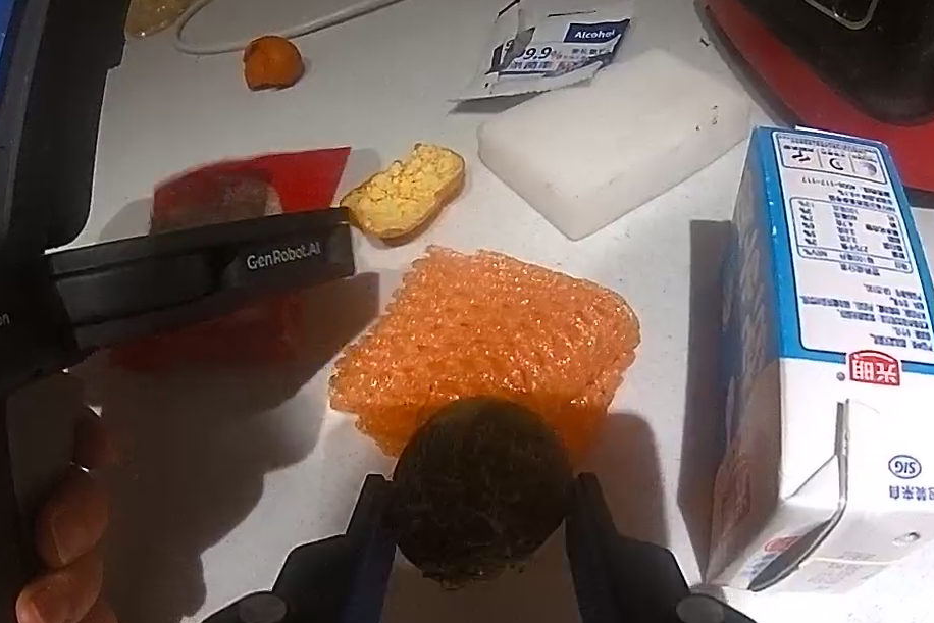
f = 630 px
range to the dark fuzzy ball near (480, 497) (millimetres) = 106
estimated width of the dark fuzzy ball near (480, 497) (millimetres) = 36
